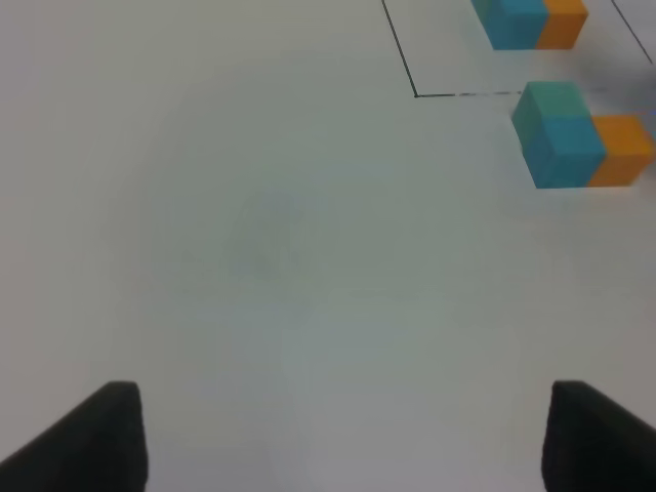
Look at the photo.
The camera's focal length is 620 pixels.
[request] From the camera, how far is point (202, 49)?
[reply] 53.4 cm
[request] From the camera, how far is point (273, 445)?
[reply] 34.2 cm
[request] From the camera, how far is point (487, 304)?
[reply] 41.3 cm
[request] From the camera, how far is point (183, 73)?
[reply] 51.4 cm
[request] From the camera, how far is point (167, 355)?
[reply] 36.7 cm
